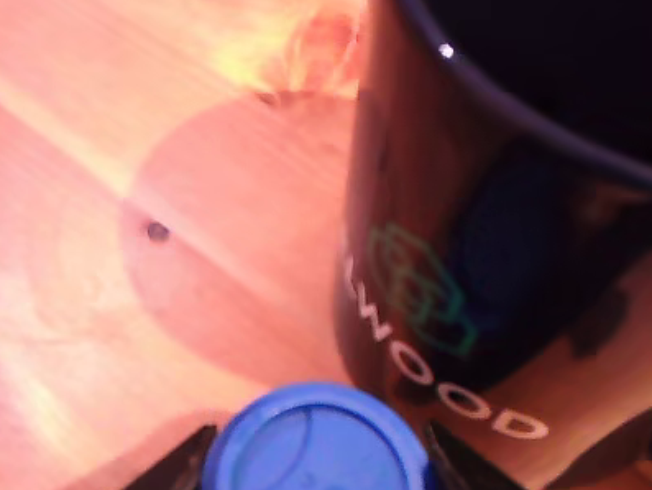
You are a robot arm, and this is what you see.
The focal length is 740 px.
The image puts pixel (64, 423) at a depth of 0.15 m.
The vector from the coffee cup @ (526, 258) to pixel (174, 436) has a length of 0.09 m.
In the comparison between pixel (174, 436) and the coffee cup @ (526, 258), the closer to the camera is the coffee cup @ (526, 258).
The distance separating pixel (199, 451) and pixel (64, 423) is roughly 0.05 m.
